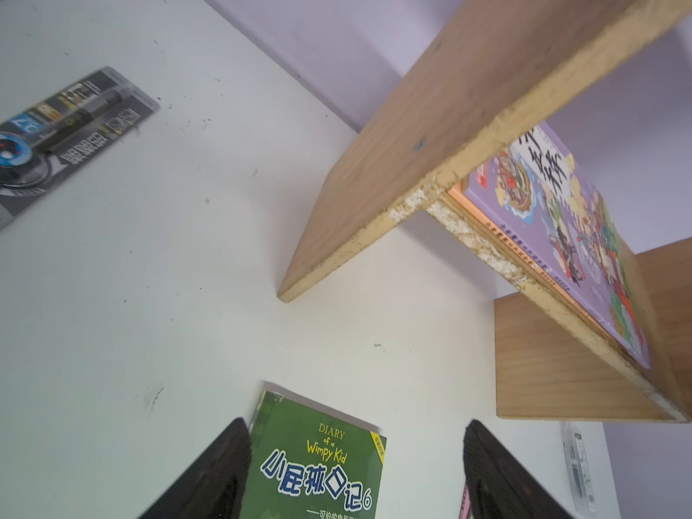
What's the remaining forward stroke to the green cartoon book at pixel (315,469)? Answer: Roughly 9.9 cm.
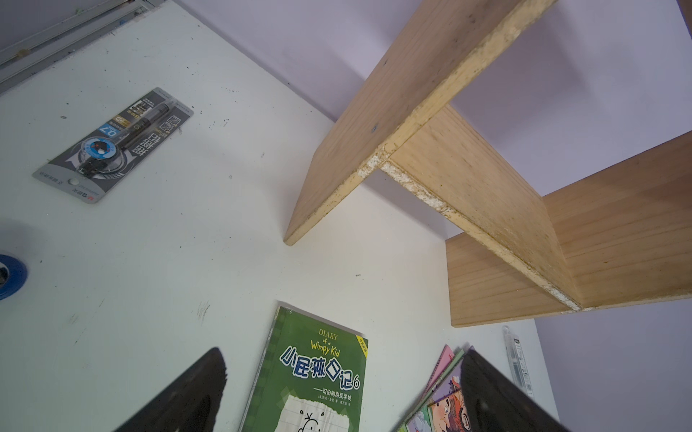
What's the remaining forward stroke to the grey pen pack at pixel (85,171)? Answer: Roughly 19.7 cm.
